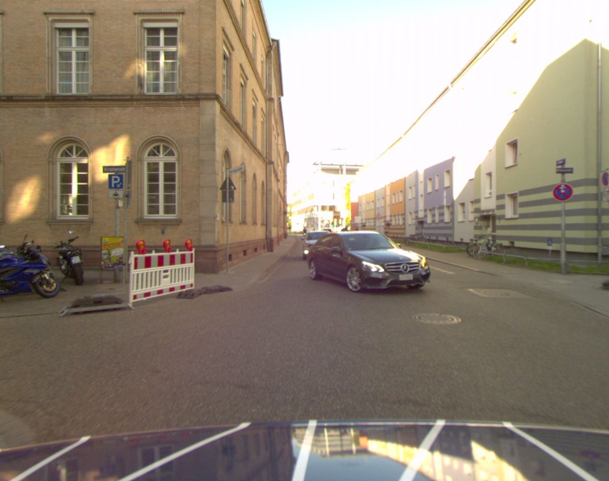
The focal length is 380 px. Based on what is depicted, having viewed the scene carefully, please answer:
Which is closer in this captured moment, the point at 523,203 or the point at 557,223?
the point at 557,223

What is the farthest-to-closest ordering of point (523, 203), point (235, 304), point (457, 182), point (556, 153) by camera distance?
point (457, 182) > point (523, 203) > point (556, 153) > point (235, 304)

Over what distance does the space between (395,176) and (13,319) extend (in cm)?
4569

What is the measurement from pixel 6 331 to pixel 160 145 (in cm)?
799

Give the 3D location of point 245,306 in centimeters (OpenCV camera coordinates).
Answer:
(-127, 143, 834)

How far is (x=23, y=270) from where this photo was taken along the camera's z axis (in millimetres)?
7972

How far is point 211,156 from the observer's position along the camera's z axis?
12582mm

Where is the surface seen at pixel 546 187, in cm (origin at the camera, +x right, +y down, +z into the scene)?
(1069, -233, 1631)

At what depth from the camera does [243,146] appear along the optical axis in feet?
57.2

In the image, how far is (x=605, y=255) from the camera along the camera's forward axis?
13.9m

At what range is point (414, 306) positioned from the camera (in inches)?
302

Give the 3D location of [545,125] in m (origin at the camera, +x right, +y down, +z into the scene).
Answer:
(10.71, -5.10, 16.38)

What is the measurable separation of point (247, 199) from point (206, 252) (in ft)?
20.2

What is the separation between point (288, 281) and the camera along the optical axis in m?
12.3

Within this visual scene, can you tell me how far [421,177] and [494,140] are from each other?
1542 cm

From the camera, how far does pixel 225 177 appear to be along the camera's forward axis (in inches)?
596

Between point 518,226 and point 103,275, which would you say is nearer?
point 103,275

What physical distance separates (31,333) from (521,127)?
20641 millimetres

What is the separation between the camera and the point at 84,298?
9.13m

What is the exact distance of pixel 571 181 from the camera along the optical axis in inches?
579

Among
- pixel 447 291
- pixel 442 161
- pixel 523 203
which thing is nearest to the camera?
pixel 447 291

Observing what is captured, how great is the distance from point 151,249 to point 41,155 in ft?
16.0

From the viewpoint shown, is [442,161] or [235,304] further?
[442,161]
